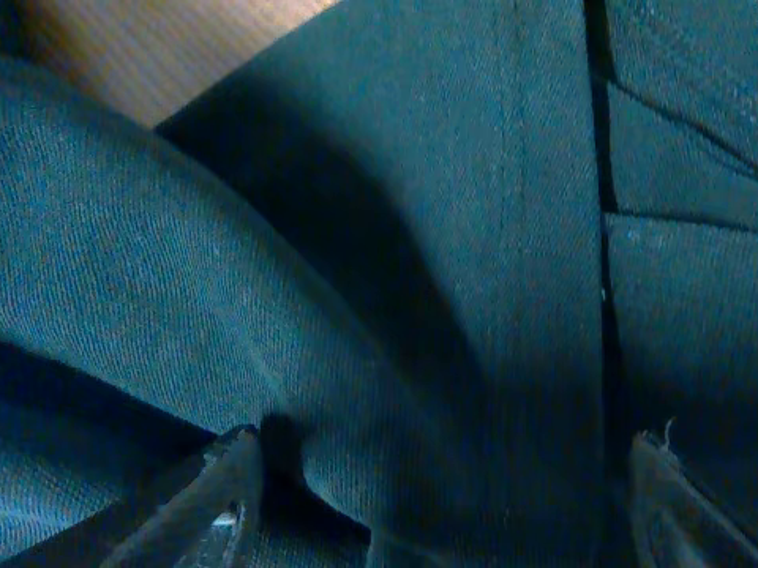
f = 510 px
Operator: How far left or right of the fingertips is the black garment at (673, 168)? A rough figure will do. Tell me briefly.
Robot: Measured left/right from the fingertips, the black garment at (673, 168) sits 0.05 m to the right.
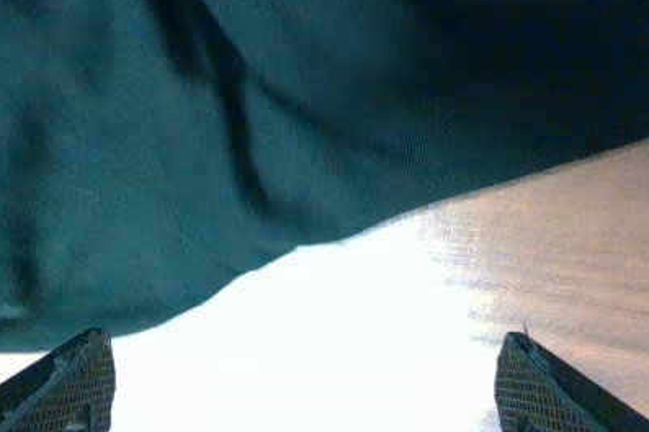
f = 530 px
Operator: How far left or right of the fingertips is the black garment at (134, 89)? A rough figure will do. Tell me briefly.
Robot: Measured left/right from the fingertips, the black garment at (134, 89) sits 0.06 m to the left.
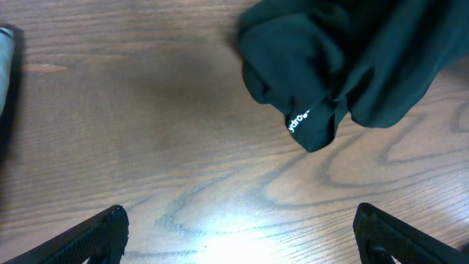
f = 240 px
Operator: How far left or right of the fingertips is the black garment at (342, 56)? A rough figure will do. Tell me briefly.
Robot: Measured left/right from the fingertips, the black garment at (342, 56) sits 0.15 m to the right.
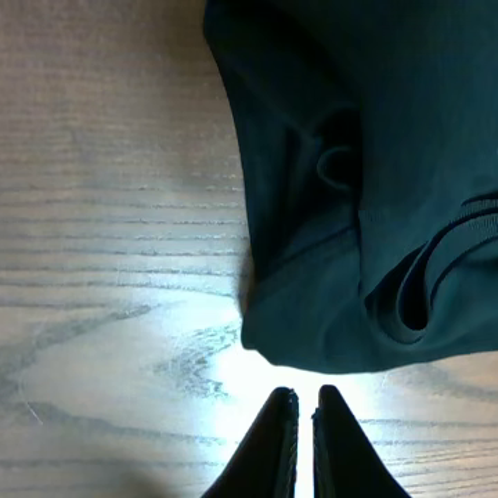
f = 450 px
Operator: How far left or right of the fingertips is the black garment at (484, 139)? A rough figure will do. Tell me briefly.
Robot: Measured left/right from the fingertips, the black garment at (484, 139) sits 0.07 m to the right.
